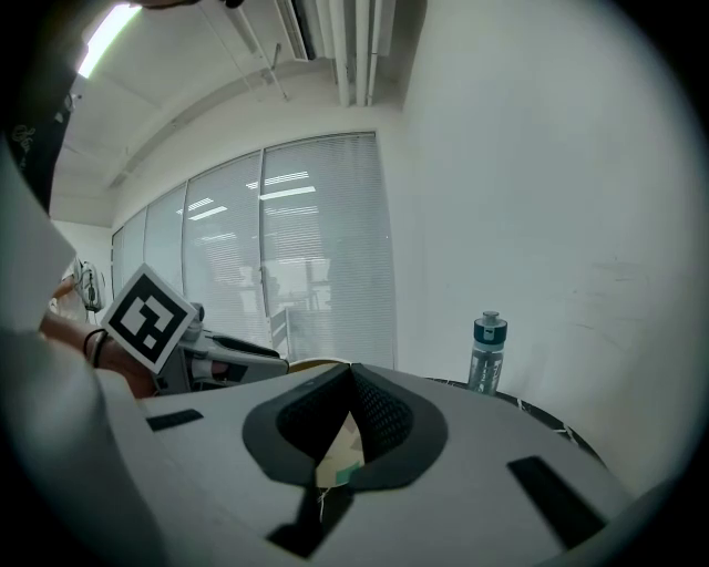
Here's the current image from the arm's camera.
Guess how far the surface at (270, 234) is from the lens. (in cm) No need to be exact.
132 centimetres

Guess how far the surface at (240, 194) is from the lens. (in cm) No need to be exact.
131 centimetres

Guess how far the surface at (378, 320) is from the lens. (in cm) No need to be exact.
131 centimetres

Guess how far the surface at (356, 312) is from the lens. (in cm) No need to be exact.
131 centimetres

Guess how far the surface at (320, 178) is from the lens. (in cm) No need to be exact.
128 centimetres

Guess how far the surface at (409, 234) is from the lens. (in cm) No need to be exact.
120 centimetres

